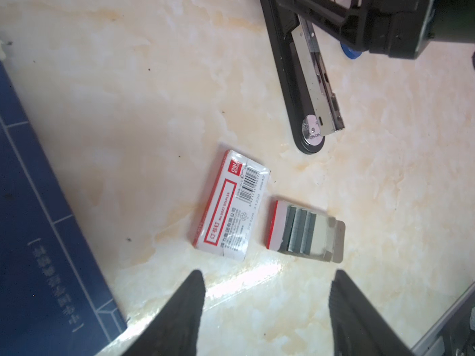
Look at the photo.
When a scanner sweeps this picture from top to bottom, does it reach the black stapler earlier than the staples?
Yes
Should an alarm that triggers when the dark blue book is left of the gripper in the camera view stay silent?
No
Would it be false to say the black stapler is to the left of the dark blue book from the camera's view?
Yes
Which side of the gripper, left or right, faces away from the black stapler in the camera image?
Left
If the open cardboard tray at 333,242 were slid sideways to the farther side edge of the photo, which edge would it reach, left or right?
Left
